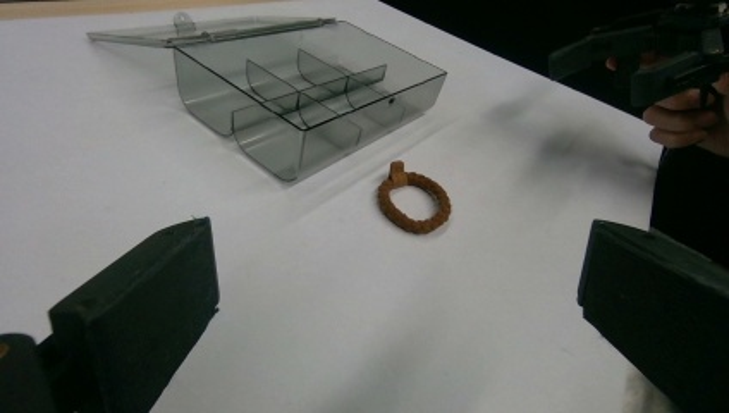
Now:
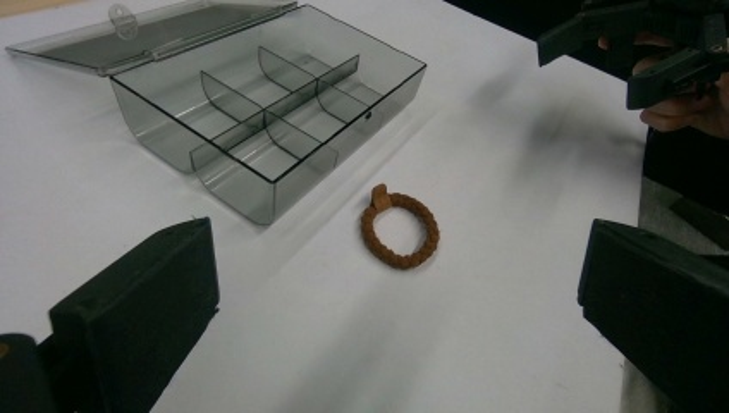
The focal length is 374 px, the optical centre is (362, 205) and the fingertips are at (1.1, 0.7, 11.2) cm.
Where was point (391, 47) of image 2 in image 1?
[414, 57]
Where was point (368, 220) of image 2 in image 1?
[385, 188]
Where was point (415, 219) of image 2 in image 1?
[429, 196]
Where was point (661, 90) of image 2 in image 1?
[662, 87]
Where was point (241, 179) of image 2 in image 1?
[275, 143]
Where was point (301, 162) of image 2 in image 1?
[330, 121]
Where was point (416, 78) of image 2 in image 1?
[437, 82]
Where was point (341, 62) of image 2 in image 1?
[370, 67]
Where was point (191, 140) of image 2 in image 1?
[236, 101]
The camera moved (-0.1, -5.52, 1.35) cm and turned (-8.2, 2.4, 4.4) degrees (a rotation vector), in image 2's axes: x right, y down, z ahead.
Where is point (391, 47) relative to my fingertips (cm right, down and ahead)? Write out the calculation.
In image 1: (414, 57)
Lens distortion: small
With the camera's turn undone = (414, 57) rotated by (8.2, -2.4, -4.4) degrees = (387, -12)
Disparity in y = -12 − 47 = -59 px
Pixels from centre = -12 − 205 = -217 px
Depth = (focal length × move down − pixels from centre × move ahead) / disparity = (374 × (-5.52) − (-217) × 1.35) / (-59) = (-2064.48 − (-292.95)) / (-59) = -1771.53 / (-59) = 30.0 cm
Right of the camera = (x − centre x) × depth / focal length = (391 − 362) × 30.0 / 374 = 2.3 cm
Down from the camera = (y − centre y) × depth / focal length = (47 − 205) × 30.0 / 374 = -12.7 cm
From the fingertips = (right, down, depth) − fingertips = (2.3, -12.7, 30.0) − (1.1, 0.7, 11.2) = (1.2, -13.4, 18.8) cm
Is that point where the fingertips would close? no
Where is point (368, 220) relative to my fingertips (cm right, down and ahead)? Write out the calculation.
In image 1: (385, 188)
Lens distortion: small
With the camera's turn undone = (385, 188) rotated by (8.2, -2.4, -4.4) degrees = (366, 133)
Disparity in y = 133 − 220 = -87 px
Pixels from centre = 133 − 205 = -72 px
Depth = (focal length × move down − pixels from centre × move ahead) / disparity = (374 × (-5.52) − (-72) × 1.35) / (-87) = (-2064.48 − (-97.2)) / (-87) = -1967.28 / (-87) = 22.6 cm
Right of the camera = (x − centre x) × depth / focal length = (368 − 362) × 22.6 / 374 = 0.4 cm
Down from the camera = (y − centre y) × depth / focal length = (220 − 205) × 22.6 / 374 = 0.9 cm
From the fingertips = (right, down, depth) − fingertips = (0.4, 0.9, 22.6) − (1.1, 0.7, 11.2) = (-0.7, 0.2, 11.4) cm
Is that point where the fingertips would close? no
